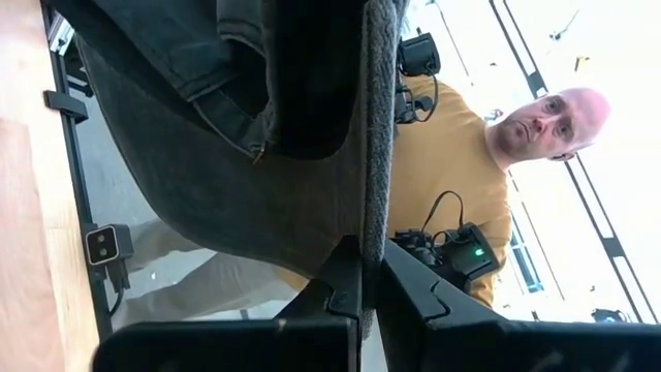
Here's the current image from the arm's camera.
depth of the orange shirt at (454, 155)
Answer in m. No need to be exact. Approximately 0.89 m.
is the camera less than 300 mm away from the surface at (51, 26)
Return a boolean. False
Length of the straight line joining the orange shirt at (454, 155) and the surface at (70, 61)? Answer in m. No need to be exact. Approximately 0.83 m.
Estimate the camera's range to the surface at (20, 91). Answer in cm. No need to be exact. Approximately 43 cm.
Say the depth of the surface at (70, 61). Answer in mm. Approximately 530 mm.
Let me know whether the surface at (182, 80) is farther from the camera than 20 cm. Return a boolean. False
